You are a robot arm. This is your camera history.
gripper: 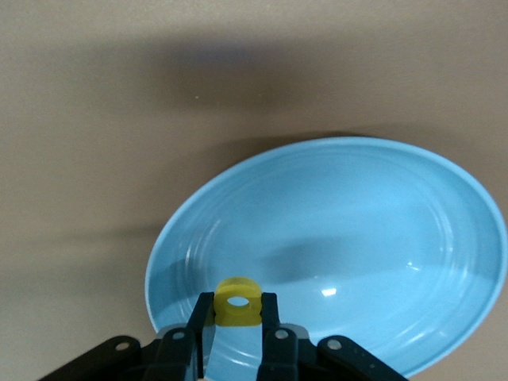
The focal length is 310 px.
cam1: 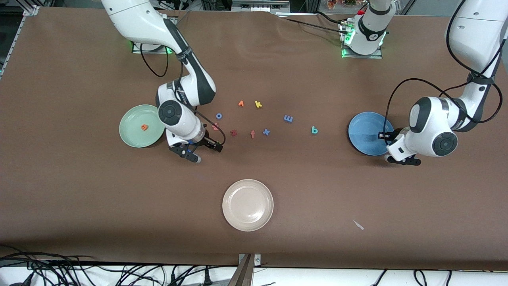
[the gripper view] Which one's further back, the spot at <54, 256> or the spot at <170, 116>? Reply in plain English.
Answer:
Of the two, the spot at <54, 256> and the spot at <170, 116>, the farther is the spot at <54, 256>.
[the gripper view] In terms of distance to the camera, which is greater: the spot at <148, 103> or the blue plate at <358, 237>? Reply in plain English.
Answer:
Of the two, the spot at <148, 103> and the blue plate at <358, 237>, the farther is the blue plate at <358, 237>.
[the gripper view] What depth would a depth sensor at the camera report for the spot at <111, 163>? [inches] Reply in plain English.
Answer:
Relative to the camera, the spot at <111, 163> sits at a depth of 6.0 in.
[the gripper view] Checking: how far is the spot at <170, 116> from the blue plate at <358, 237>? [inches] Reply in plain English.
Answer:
Taking depth into account, the spot at <170, 116> and the blue plate at <358, 237> are 4.7 in apart.
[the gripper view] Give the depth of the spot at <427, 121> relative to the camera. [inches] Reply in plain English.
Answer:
The spot at <427, 121> appears at a camera distance of 5.9 in.
